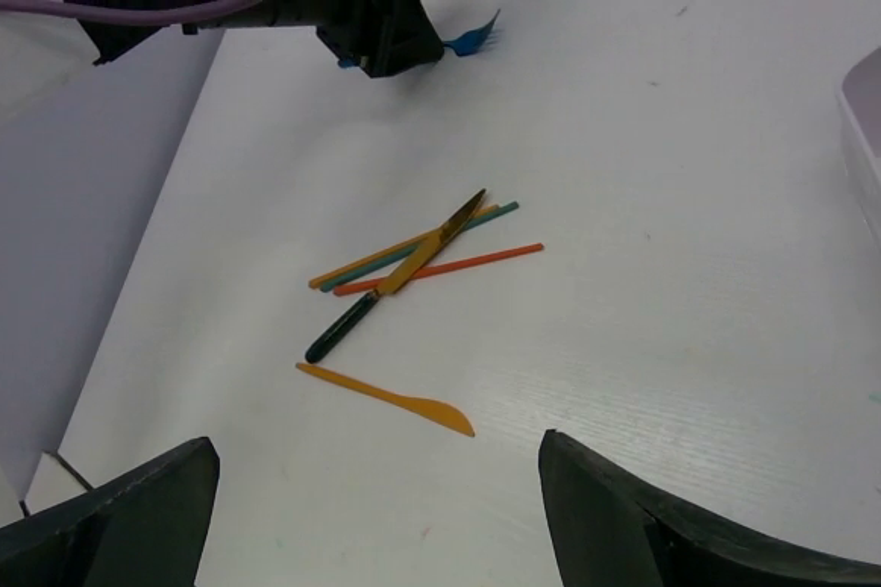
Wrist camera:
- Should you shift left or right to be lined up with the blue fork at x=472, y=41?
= right
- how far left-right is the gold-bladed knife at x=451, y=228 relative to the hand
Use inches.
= right 1.8
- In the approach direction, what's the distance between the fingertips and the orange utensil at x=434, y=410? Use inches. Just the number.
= 6.2
